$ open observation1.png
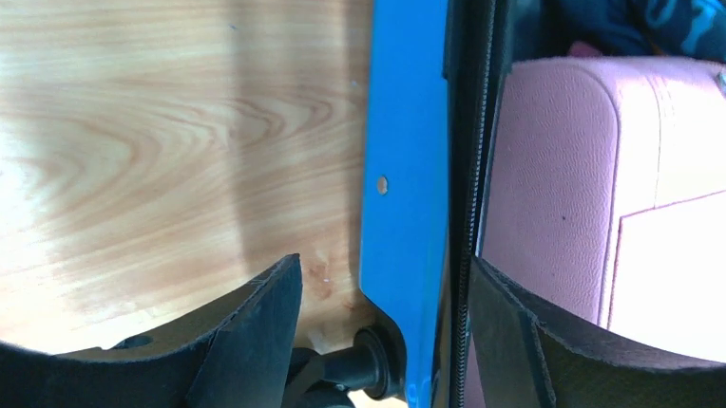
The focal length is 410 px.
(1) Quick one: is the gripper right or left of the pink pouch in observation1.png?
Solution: Left
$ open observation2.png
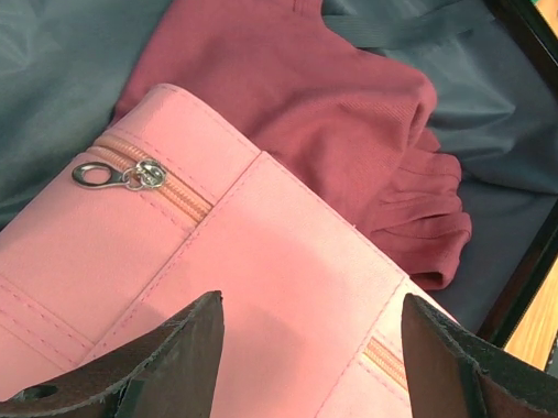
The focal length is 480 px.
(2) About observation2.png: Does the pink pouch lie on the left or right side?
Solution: Left
